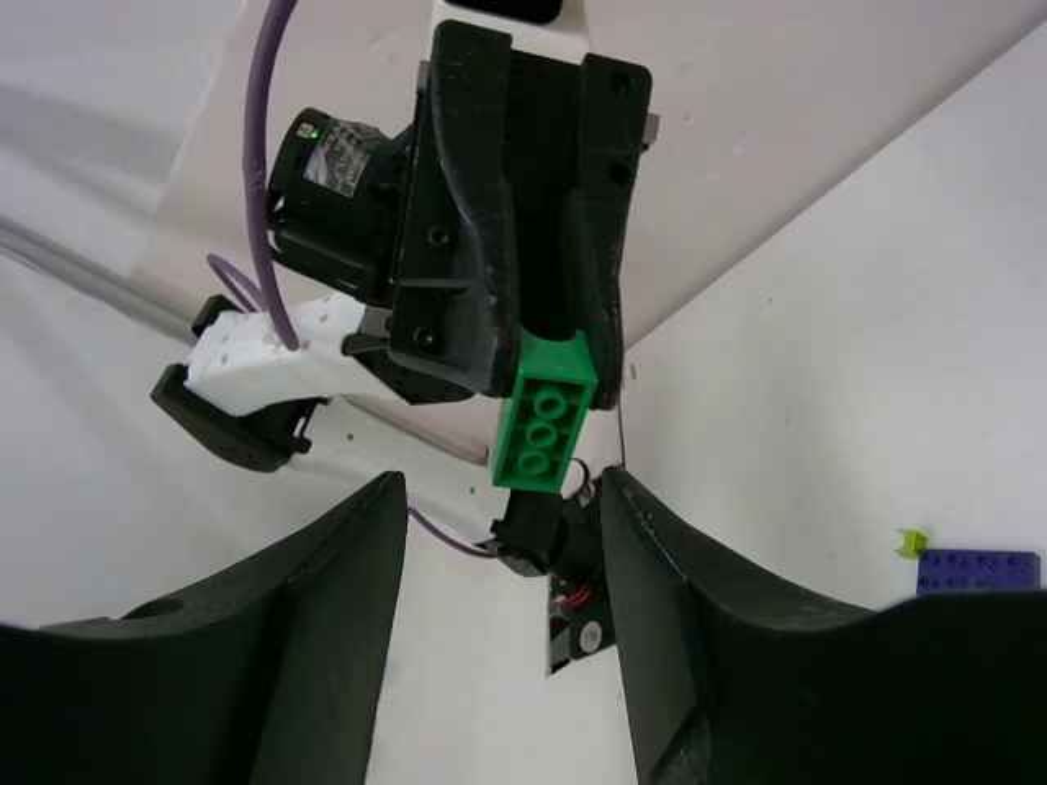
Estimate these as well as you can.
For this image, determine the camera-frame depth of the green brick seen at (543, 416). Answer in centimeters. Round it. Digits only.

13

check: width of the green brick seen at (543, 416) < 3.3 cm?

yes

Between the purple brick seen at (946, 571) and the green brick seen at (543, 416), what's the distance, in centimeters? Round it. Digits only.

38

